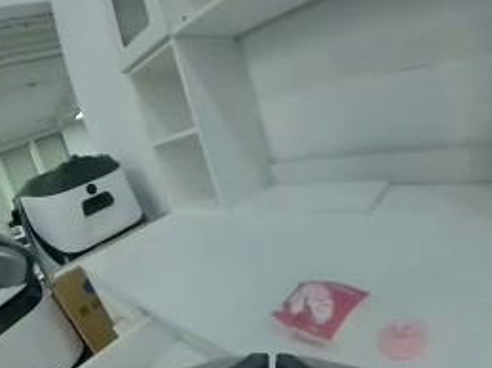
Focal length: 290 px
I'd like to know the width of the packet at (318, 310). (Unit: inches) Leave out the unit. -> 3
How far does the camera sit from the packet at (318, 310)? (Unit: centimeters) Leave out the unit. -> 30
